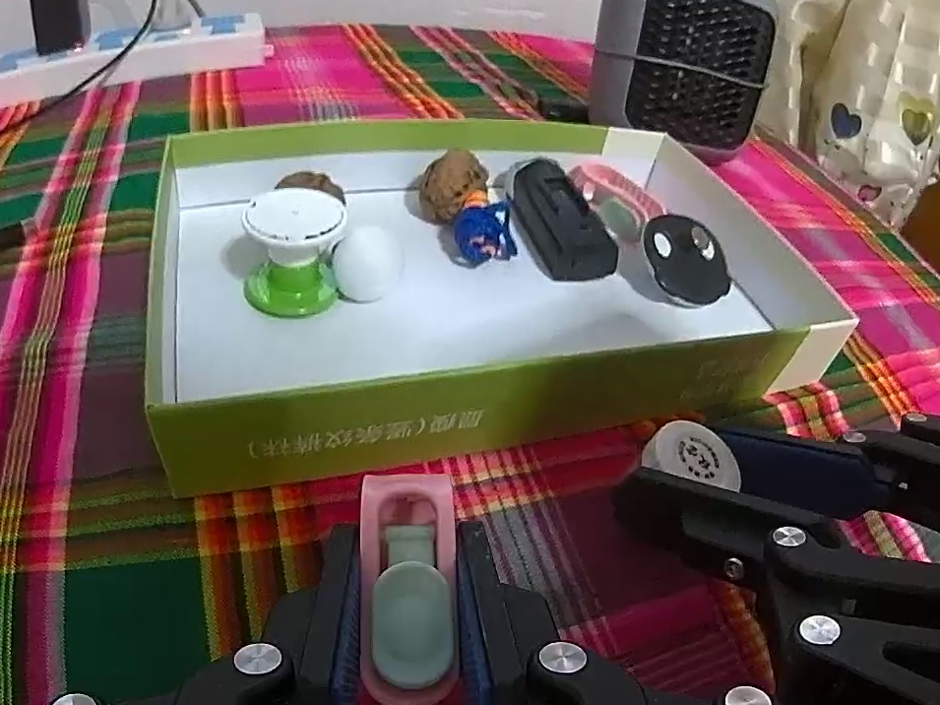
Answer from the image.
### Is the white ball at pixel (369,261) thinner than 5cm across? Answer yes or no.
yes

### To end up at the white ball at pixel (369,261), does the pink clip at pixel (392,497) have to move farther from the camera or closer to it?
farther

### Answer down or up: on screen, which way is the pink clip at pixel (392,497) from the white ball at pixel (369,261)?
down

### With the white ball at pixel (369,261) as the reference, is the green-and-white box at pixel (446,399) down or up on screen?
down

